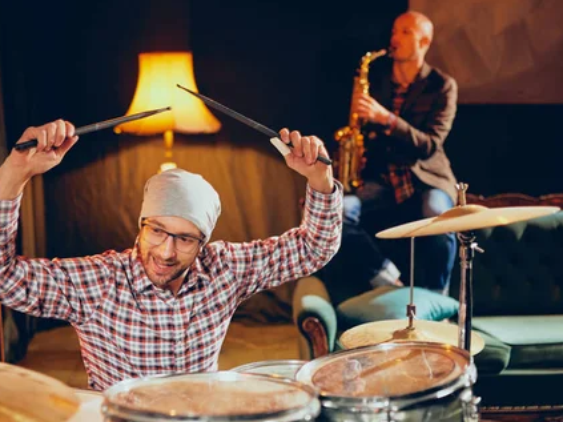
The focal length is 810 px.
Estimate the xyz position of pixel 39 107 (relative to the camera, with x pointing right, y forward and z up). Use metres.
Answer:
(-1.51, 5.04, 0.65)

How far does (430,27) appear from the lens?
4.35 meters

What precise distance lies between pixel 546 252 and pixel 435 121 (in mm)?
831

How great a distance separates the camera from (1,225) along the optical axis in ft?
6.11

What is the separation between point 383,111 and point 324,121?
1282mm

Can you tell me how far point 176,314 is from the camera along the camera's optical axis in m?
2.14

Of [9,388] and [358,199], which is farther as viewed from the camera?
[358,199]

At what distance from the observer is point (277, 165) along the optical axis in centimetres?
539

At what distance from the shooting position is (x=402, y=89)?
437cm

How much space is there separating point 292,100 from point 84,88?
4.34 feet

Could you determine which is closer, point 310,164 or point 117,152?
point 310,164

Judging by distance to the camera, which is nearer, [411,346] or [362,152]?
[411,346]

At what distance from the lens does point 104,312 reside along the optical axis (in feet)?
6.94

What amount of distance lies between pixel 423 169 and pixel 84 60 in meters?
2.29

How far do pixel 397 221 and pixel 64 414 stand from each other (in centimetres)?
314

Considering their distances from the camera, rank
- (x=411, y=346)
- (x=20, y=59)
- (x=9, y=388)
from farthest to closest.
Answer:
1. (x=20, y=59)
2. (x=411, y=346)
3. (x=9, y=388)

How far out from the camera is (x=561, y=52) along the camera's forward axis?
5.22 metres

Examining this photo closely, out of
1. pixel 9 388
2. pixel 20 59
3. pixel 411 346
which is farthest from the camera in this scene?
pixel 20 59

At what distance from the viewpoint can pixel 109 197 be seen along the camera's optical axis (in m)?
5.25

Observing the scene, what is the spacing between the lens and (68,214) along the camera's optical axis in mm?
5247

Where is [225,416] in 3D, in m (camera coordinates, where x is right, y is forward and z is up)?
(-0.09, 1.31, -0.33)

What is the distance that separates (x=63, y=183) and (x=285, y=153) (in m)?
3.39

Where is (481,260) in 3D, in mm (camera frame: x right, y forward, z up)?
(937, 3859, -232)
